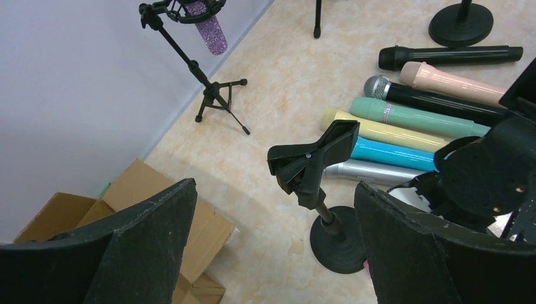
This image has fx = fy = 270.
<question>Give me the fingertip distance to the black clip stand @ [298, 161]. (Unit: cm) Answer in a sentence.</question>
<answer>The separation between the fingertips and the black clip stand @ [298, 161] measures 6.0 cm.</answer>
<question>Is the purple microphone @ [209, 28] less than 21 cm away from the gripper tips or not?</question>
<answer>No.</answer>
